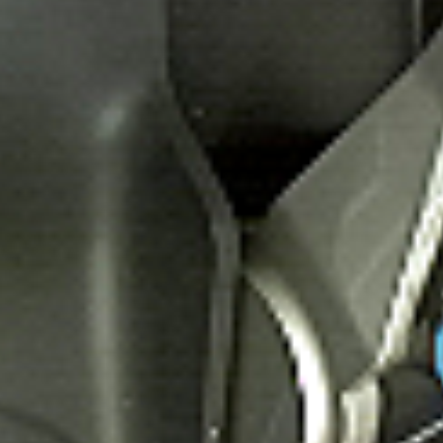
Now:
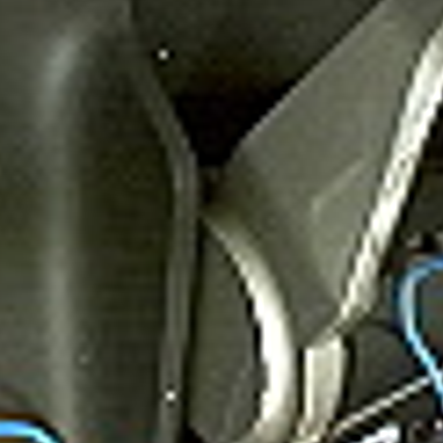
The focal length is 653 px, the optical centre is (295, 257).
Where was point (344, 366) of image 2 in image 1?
[380, 406]
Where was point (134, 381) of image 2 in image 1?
[178, 421]
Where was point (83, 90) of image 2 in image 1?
[126, 152]
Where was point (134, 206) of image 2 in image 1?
[176, 259]
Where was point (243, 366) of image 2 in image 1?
[280, 402]
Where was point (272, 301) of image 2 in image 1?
[308, 344]
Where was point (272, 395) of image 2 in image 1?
[311, 434]
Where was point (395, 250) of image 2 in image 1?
[428, 300]
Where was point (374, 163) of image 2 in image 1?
[403, 224]
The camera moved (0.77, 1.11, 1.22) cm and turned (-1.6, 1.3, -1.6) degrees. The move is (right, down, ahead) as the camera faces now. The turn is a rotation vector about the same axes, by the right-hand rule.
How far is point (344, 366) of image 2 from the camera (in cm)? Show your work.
In image 1: (380, 406)
Lens distortion: small
Corrected for the turn = (380, 406) rotated by (1.6, -1.3, 1.6) degrees = (361, 389)
Disparity in y = 389 − 366 = 23 px
Pixels from centre = 389 − 257 = 132 px
Depth = (focal length × move down − pixels from centre × move ahead) / disparity = (653 × 1.11 − 132 × 1.22) / 23 = (724.83 − 161.04) / 23 = 563.79 / 23 = 24.5 cm
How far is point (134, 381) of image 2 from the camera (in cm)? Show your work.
In image 1: (178, 421)
Lens distortion: small
Corrected for the turn = (178, 421) rotated by (1.6, -1.3, 1.6) degrees = (159, 399)
Disparity in x = 159 − 134 = 25 px
Pixels from centre = 159 − 295 = -136 px
Depth = (focal length × move right − pixels from centre × move ahead) / disparity = (653 × 0.77 − (-136) × 1.22) / 25 = (502.81 − (-165.92)) / 25 = 668.73 / 25 = 26.7 cm
